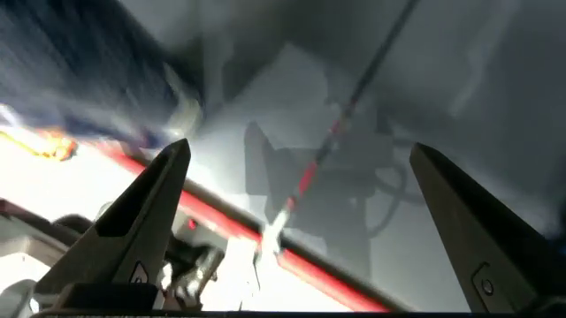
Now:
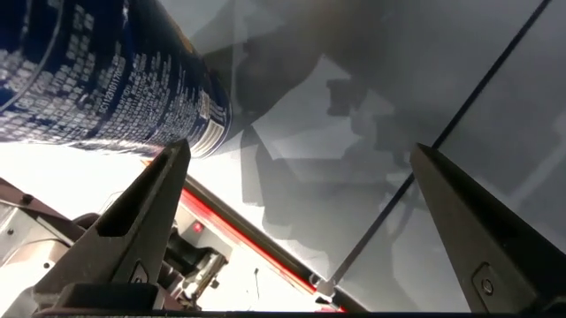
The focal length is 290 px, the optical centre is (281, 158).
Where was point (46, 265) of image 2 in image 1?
[23, 258]
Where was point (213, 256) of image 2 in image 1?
[211, 252]
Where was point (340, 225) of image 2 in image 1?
[282, 175]
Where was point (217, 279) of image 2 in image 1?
[217, 273]
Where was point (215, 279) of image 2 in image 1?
[215, 274]
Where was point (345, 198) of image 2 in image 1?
[285, 149]
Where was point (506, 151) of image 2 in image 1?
[431, 88]
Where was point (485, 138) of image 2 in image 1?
[410, 77]
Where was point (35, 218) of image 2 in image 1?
[10, 219]
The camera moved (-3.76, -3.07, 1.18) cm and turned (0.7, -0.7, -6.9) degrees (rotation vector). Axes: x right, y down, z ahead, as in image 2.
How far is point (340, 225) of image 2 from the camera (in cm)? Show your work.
In image 1: (282, 175)
Lens distortion: small
Without the rotation = (282, 175) rotated by (-0.7, 0.7, 6.9) degrees = (283, 179)
Disparity in x = 283 - 340 = -57 px
Pixels from centre = 283 - 281 = 2 px
Depth = (focal length * move right - pixels from centre * move ahead) / disparity = (290 * (-3.76) - 2 * 1.18) / (-57) = (-1090.4 - 2.36) / (-57) = -1092.76 / (-57) = 19.2 cm
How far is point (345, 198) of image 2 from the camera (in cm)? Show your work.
In image 1: (285, 149)
Lens distortion: small
Without the rotation = (285, 149) rotated by (-0.7, 0.7, 6.9) degrees = (289, 153)
Disparity in x = 289 - 345 = -56 px
Pixels from centre = 289 - 281 = 8 px
Depth = (focal length * move right - pixels from centre * move ahead) / disparity = (290 * (-3.76) - 8 * 1.18) / (-56) = (-1090.4 - 9.44) / (-56) = -1099.84 / (-56) = 19.6 cm
